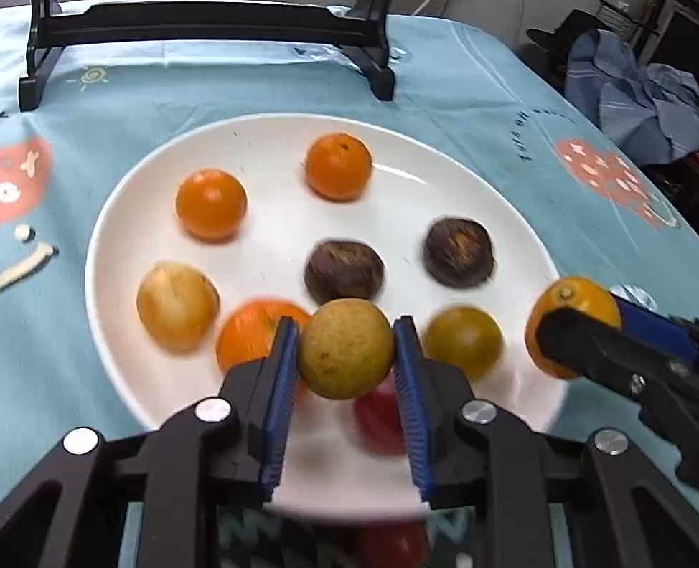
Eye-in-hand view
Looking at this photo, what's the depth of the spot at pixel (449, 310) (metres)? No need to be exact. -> ~0.21 m.
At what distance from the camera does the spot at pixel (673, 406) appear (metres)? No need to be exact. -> ~0.09 m.
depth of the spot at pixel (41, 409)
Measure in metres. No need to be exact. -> ~0.16 m.
